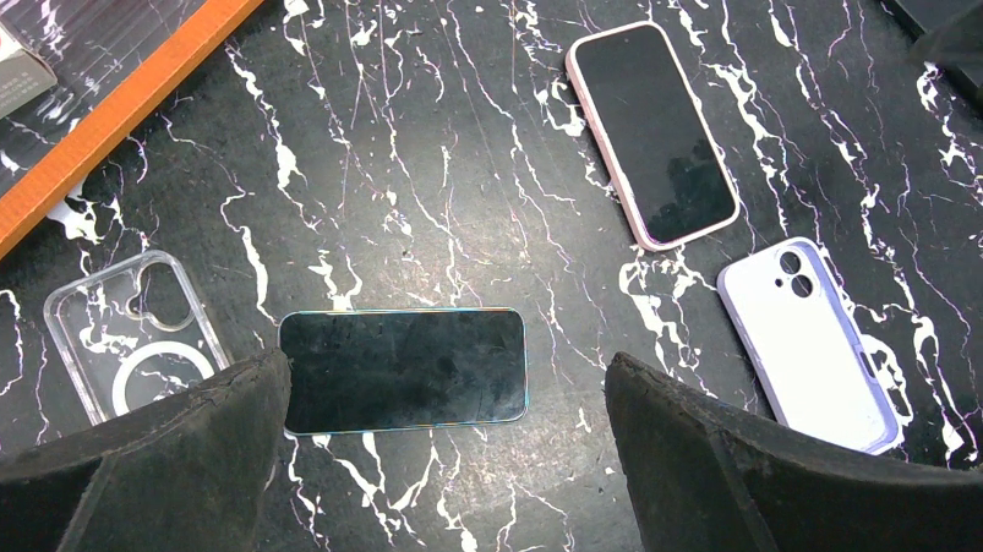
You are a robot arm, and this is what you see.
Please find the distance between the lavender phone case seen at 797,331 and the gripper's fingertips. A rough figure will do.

31cm

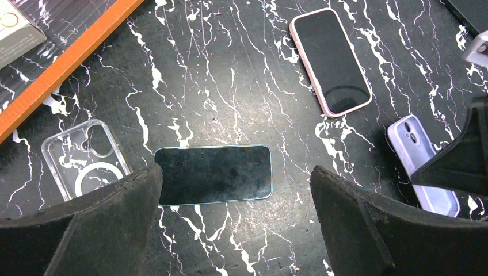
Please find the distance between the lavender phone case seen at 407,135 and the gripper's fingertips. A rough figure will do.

30cm

